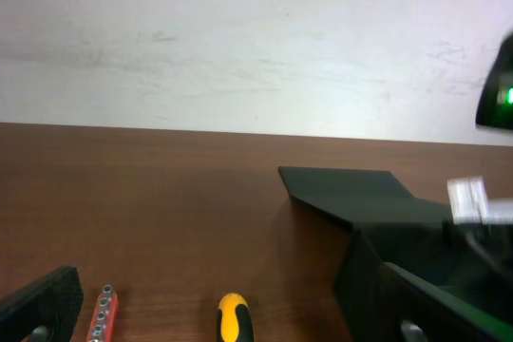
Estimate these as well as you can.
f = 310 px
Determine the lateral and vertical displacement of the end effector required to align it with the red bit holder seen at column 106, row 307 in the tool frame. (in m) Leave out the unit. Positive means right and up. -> [-0.101, -0.140]
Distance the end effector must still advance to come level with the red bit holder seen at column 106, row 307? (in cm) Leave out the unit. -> 10.8
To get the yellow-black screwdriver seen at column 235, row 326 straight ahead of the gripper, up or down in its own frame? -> down
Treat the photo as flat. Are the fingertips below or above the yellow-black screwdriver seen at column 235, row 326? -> above
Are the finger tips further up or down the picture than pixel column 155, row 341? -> up
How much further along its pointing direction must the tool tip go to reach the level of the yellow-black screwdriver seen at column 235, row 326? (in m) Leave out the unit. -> 0.088
